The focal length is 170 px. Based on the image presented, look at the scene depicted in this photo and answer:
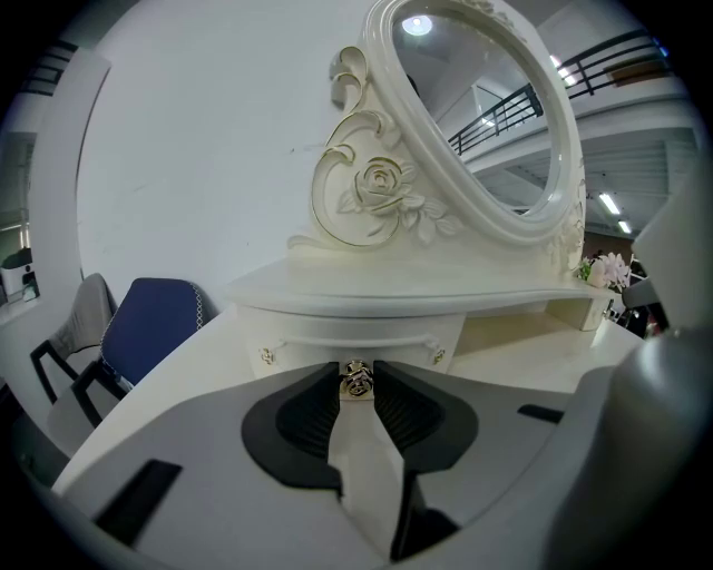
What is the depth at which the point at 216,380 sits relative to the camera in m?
0.120

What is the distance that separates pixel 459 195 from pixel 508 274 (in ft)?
0.542

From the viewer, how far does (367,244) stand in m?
0.212

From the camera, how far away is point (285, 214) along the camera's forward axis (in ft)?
0.751

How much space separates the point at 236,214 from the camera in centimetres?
22.7

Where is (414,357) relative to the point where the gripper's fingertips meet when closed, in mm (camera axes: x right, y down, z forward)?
(35, 1, 2)

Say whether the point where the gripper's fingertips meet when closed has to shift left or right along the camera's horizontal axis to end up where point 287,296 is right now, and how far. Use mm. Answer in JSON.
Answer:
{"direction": "left", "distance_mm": 48}

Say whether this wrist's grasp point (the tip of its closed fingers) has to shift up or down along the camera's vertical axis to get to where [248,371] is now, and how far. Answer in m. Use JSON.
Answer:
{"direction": "down", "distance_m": 0.033}

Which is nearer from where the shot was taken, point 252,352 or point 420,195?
point 252,352

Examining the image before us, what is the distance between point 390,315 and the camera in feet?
0.346

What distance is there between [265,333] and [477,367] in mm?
215

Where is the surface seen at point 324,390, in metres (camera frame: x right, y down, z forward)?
(-0.016, 0.057, 0.080)

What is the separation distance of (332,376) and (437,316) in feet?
0.261

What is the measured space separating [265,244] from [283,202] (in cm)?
7.0

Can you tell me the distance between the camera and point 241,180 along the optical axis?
21.2cm

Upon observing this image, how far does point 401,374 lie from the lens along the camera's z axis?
7.8cm

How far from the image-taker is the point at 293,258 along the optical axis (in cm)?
21.8

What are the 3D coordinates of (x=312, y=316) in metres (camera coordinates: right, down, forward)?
(-0.027, 0.021, 0.103)

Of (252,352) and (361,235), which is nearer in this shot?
(252,352)

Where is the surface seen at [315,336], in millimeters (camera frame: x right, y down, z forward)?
(-25, 35, 104)

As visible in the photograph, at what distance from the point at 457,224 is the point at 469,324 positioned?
155 mm

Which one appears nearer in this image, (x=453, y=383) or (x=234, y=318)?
(x=453, y=383)

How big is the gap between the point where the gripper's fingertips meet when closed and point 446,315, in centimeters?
6.5

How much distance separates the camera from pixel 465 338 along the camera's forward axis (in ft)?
0.662

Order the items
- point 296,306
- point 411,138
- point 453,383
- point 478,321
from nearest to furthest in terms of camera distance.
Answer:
point 453,383
point 296,306
point 411,138
point 478,321

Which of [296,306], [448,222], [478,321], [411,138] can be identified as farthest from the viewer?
[478,321]

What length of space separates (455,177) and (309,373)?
263 millimetres
